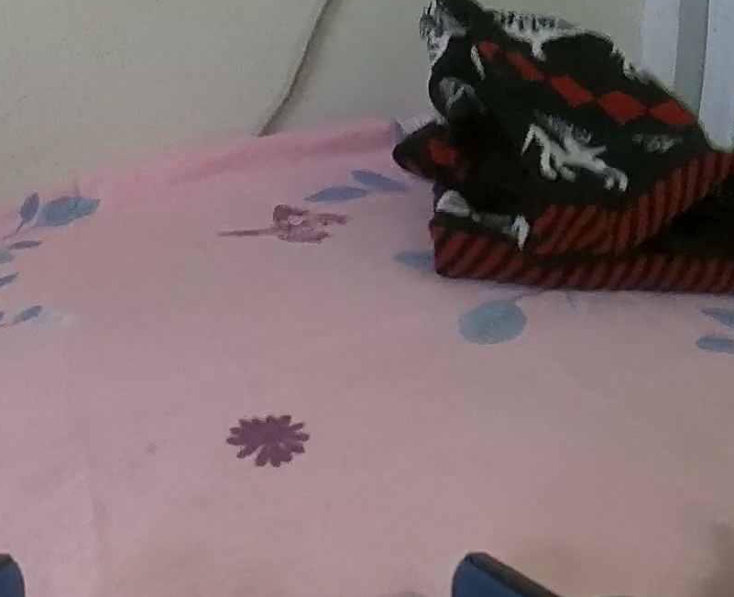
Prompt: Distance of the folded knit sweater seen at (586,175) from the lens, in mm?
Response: 283mm.

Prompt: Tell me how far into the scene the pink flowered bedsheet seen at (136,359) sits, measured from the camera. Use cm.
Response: 24.6cm.

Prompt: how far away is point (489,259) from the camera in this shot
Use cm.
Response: 29.4cm.

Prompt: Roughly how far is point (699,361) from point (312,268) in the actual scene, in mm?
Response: 177mm.

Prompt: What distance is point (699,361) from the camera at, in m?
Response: 0.260m.

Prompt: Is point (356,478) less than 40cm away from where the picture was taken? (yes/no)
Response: Yes.

